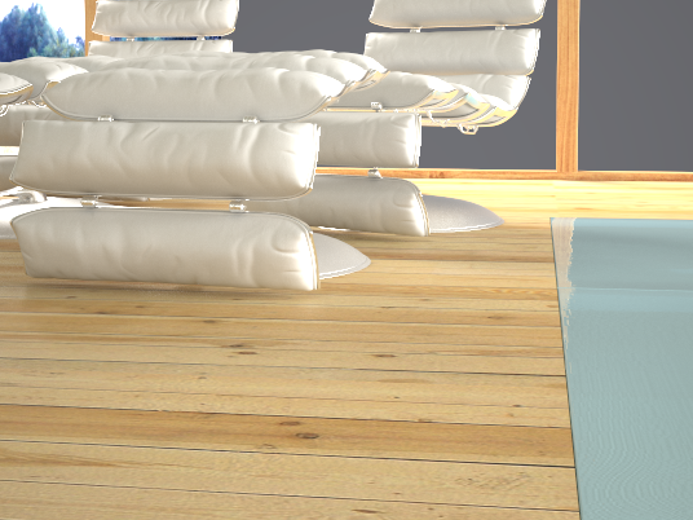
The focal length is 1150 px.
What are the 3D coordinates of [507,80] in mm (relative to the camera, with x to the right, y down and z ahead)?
(431, -479, 3026)

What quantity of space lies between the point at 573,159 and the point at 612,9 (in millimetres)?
587

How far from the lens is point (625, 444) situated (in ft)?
3.89

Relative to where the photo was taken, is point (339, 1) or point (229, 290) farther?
point (339, 1)

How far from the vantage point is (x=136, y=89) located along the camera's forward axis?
2094 millimetres

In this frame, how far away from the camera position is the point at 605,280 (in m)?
2.15

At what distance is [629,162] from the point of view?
14.2 feet

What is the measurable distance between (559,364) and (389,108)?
1.28 m

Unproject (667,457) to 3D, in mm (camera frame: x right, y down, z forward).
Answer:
(318, 194, 1146)

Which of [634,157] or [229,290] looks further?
[634,157]

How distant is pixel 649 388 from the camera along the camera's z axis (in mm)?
1397

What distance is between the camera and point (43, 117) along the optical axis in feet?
11.3

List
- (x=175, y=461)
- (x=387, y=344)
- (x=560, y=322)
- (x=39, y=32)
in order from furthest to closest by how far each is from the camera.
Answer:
(x=39, y=32) > (x=560, y=322) > (x=387, y=344) > (x=175, y=461)

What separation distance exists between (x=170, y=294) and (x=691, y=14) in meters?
2.87

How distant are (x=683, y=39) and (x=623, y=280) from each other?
7.75 ft

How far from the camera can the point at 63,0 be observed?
83.0ft

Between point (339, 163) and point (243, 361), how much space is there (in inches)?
48.7

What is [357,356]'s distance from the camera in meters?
1.57

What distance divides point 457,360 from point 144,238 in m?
0.69

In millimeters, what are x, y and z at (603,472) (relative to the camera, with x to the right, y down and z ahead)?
(244, 201, 1103)

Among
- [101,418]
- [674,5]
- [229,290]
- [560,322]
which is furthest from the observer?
[674,5]

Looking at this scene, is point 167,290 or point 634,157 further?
point 634,157

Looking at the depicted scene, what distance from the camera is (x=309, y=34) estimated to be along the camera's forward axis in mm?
4449
